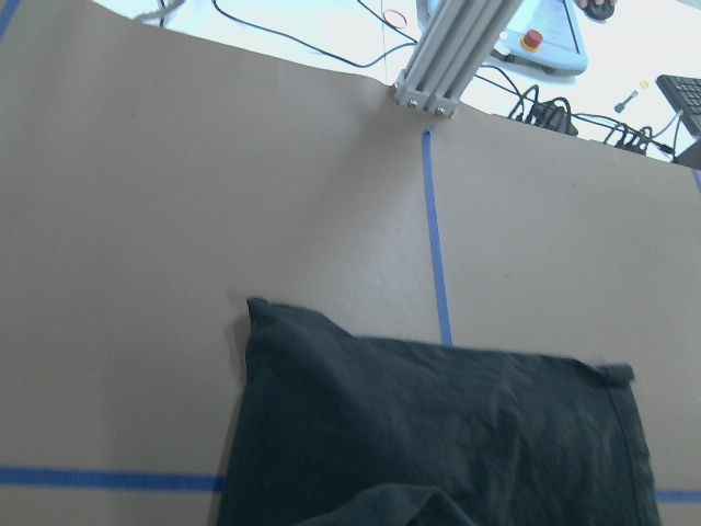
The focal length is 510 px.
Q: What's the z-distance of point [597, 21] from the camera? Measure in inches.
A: About 39.5 inches
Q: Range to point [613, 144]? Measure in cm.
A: About 79.2 centimeters
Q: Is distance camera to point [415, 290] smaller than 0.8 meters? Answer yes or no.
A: Yes
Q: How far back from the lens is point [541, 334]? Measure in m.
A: About 0.464 meters
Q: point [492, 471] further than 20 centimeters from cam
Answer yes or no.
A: Yes
